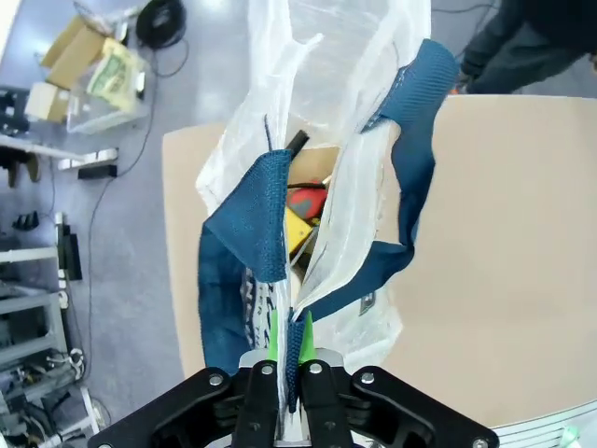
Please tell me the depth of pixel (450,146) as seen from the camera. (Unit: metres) 0.50
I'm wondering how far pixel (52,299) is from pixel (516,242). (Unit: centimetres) 263
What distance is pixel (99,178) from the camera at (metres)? 1.80
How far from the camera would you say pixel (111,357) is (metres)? 1.89
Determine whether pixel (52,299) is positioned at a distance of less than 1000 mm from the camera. No.
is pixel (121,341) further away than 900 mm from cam Yes.
